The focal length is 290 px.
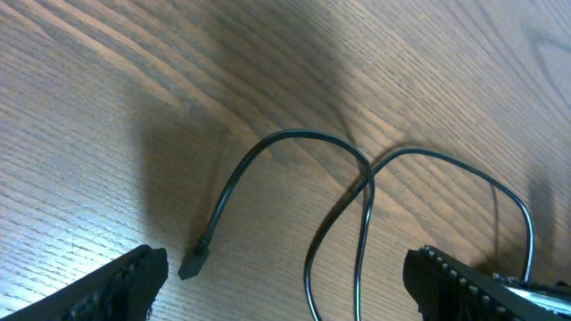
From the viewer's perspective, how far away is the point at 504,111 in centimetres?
28.2

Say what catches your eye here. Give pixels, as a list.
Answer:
- black cable (294, 135)

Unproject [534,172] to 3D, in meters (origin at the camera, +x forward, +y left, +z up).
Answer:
(0.295, -0.255, -0.012)

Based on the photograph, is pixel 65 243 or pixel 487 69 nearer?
pixel 65 243

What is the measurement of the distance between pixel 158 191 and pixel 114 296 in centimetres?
9.8

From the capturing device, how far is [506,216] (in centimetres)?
27.6

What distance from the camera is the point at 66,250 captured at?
14.8cm

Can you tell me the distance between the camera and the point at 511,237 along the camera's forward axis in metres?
0.28

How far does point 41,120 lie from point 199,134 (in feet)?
0.26

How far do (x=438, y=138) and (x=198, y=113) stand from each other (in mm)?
197

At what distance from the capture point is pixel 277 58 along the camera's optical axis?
196mm

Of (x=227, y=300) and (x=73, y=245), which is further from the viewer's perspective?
(x=227, y=300)

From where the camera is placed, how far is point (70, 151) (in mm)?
151

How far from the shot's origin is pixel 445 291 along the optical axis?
79 millimetres

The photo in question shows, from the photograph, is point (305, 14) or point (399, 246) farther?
point (399, 246)

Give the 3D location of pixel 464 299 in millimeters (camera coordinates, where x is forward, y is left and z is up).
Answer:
(72, -44, -35)

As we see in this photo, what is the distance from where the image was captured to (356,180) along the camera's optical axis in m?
0.21

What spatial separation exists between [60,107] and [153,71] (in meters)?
0.05
